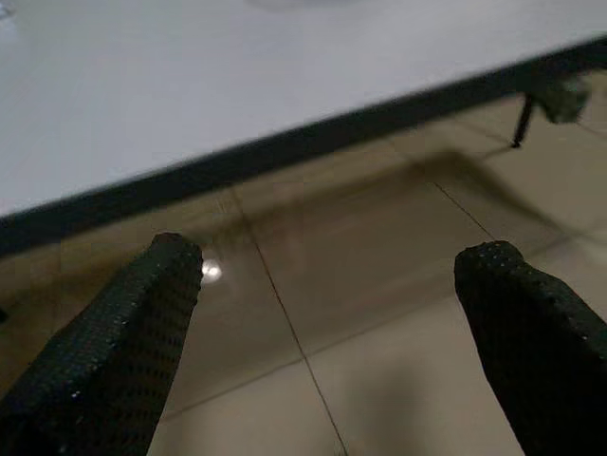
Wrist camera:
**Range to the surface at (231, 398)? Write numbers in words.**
eighty centimetres

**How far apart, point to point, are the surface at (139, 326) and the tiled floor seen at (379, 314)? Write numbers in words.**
eighty-five centimetres

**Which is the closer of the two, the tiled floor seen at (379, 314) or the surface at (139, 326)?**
the surface at (139, 326)

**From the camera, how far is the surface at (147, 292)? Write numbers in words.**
seven centimetres

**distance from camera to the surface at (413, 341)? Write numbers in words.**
eighty-two centimetres

